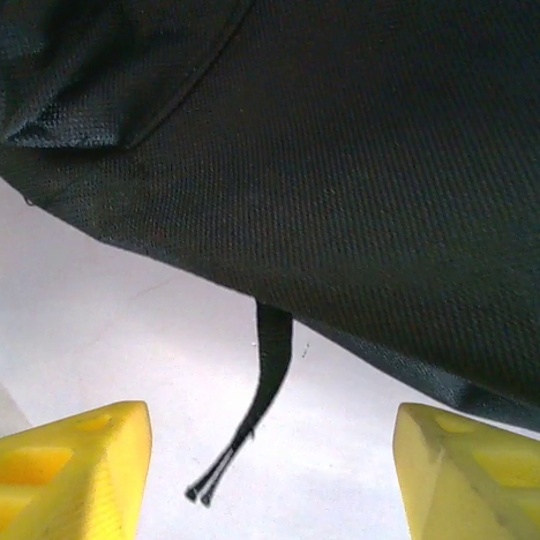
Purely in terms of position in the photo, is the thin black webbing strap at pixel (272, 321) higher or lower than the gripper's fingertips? higher
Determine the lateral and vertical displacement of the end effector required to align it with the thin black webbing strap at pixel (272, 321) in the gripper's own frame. right 1 mm, then down 40 mm
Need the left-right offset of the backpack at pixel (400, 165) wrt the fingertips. right 33 mm
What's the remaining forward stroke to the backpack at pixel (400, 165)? 48 mm
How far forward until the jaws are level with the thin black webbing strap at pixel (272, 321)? 98 mm
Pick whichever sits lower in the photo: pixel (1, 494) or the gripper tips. pixel (1, 494)
